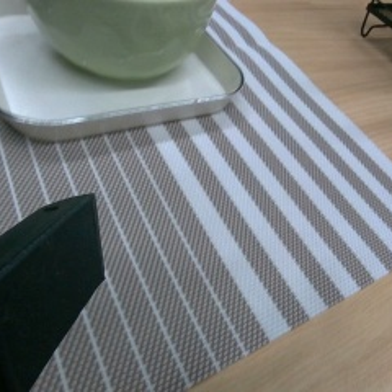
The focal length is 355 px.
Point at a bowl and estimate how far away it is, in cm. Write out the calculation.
Location: (120, 36)
Edge pixels: (48, 39), (198, 39)
Apparent size = 198 - 48 = 150 px
Real size ~ 8.7 cm
Distance = focal length * real size / apparent size = 355 * 8.7 / 150 = 20.6 cm
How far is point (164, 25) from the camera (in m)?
0.19
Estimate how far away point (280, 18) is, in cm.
36.9
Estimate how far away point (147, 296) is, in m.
0.15
